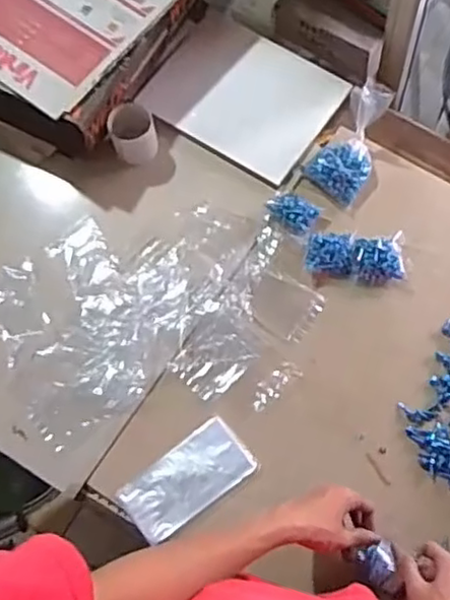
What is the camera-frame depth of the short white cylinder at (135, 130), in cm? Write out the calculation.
Edges: (132, 103), (132, 165)
Actual span parallel to the image plane ≈ 8.5 cm
Span in the image = 165 − 103 = 62 px
Focal length ≈ 670 px
Distance = focal length × actual span ÷ span in the image = 670 × 8.5 ÷ 62 = 91.9 cm
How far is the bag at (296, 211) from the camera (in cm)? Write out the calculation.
Edges: (270, 199), (314, 227)
Actual span parallel to the image plane ≈ 7.0 cm
Span in the image = √((314 − 270)² + (227 − 199)²) = 52 px
Distance = focal length × actual span ÷ span in the image = 670 × 7.0 ÷ 52 = 90.2 cm
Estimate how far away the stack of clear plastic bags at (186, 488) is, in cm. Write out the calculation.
Edges: (133, 524), (240, 439)
Actual span parallel to the image plane ≈ 16.6 cm
Span in the image = √((240 − 133)² + (524 − 439)²) = 137 px
Distance = focal length × actual span ÷ span in the image = 670 × 16.6 ÷ 137 = 81.2 cm
